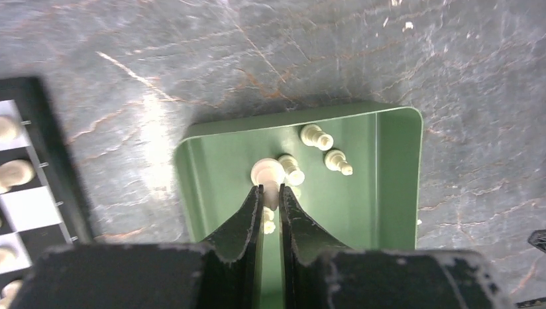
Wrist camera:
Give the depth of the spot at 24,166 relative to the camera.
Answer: approximately 20.4 cm
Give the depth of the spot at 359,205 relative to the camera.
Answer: approximately 29.2 cm
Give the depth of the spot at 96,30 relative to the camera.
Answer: approximately 20.8 cm
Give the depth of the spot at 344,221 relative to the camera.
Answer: approximately 29.4 cm
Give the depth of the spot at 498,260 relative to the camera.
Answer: approximately 35.7 cm
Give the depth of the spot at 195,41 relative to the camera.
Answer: approximately 22.3 cm
